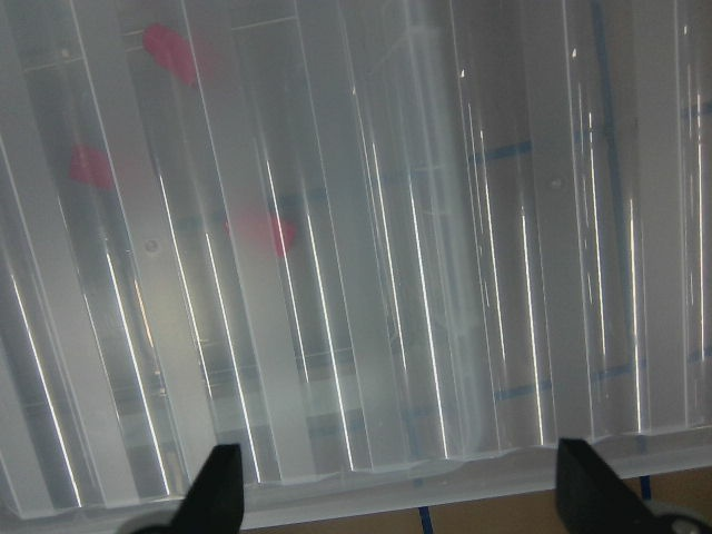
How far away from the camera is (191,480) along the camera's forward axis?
39.4 cm

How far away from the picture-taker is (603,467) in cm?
12.4

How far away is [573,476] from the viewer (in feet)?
0.439

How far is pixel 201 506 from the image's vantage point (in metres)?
0.113

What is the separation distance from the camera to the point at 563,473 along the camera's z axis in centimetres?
14.2

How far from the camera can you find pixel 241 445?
381 millimetres

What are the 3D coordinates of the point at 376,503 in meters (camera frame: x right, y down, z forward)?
(0.010, 0.172, 0.367)

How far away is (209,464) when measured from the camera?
132 mm

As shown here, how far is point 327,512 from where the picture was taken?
1.215 feet

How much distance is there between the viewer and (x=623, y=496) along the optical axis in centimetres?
11.3
